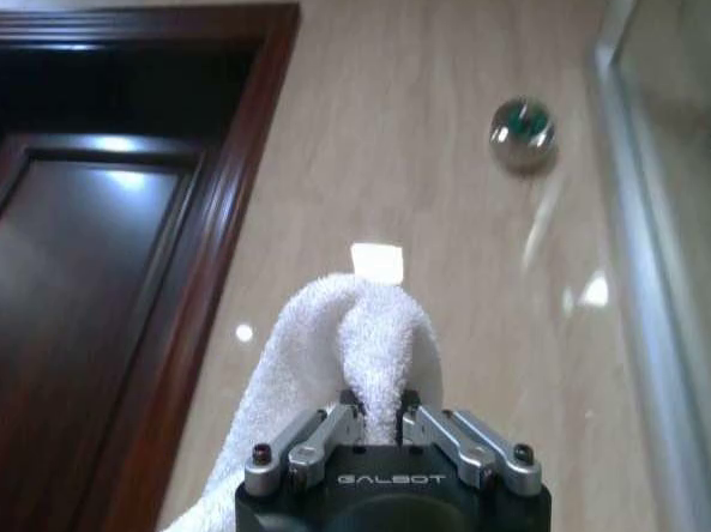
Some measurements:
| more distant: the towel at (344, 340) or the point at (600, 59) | The point at (600, 59) |
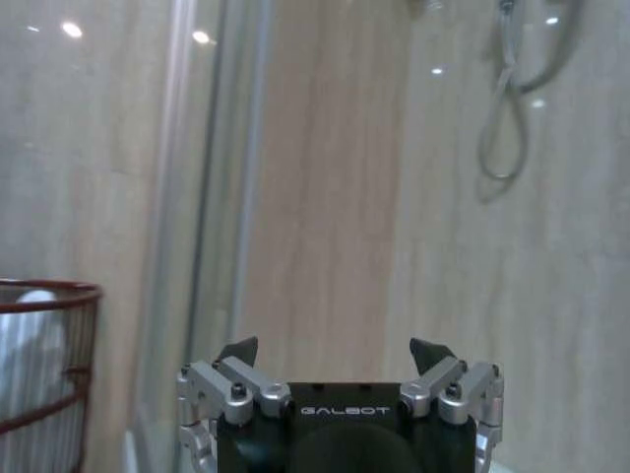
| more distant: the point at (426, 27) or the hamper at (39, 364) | The point at (426, 27) |
